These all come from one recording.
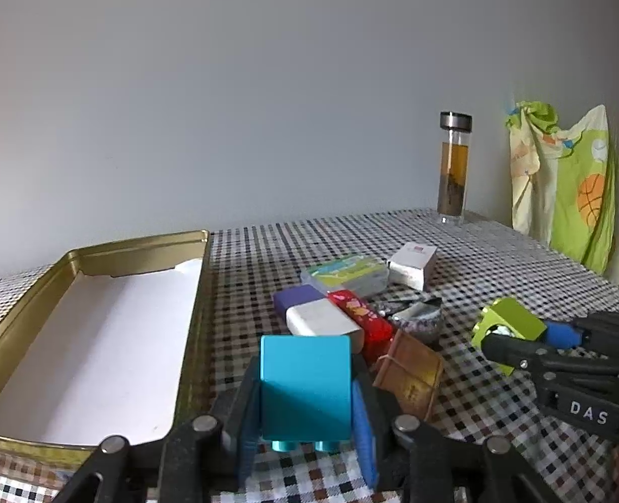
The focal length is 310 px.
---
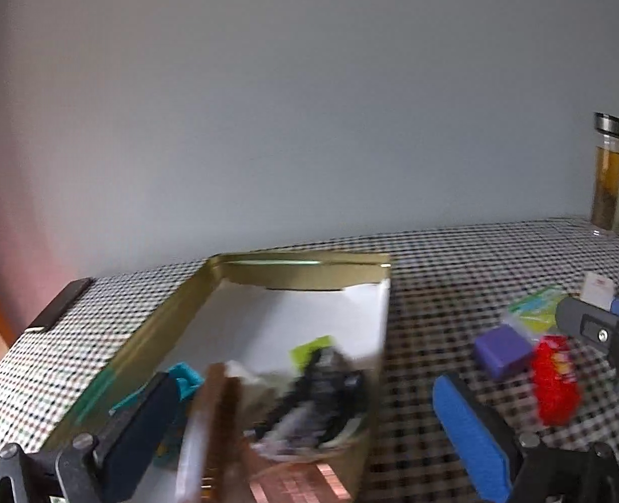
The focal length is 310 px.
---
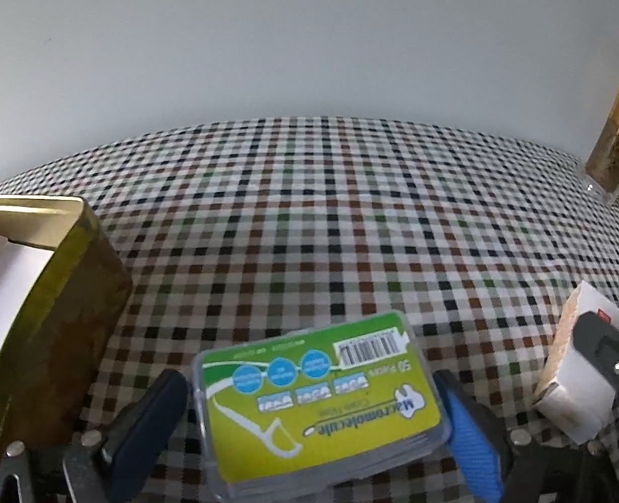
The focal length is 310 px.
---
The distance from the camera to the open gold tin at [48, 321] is 3.2 in.
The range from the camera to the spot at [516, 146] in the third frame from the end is 24.4 in.
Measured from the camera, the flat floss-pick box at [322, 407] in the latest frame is 3.2 in away.
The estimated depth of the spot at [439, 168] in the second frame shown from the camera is 17.0 in.
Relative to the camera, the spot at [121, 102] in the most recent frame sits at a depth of 9.5 in.
